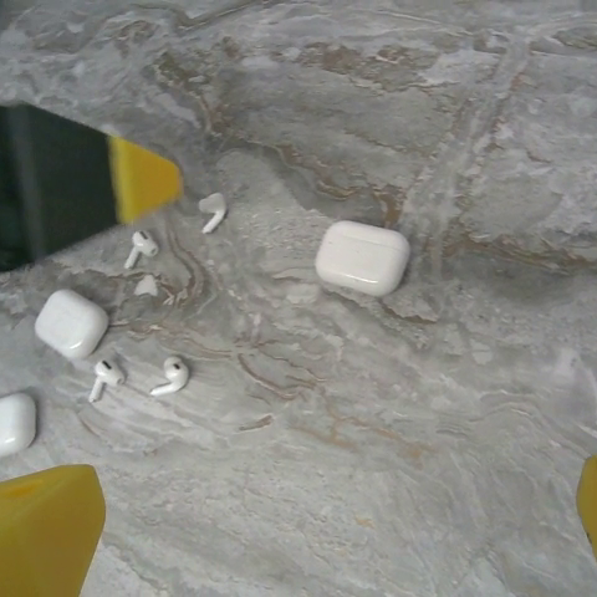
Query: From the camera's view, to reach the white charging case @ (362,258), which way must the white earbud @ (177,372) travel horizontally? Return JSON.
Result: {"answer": "right"}
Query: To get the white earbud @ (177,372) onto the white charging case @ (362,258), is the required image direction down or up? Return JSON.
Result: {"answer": "up"}
